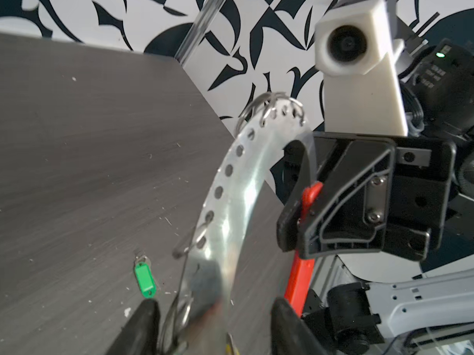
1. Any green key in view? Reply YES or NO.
YES
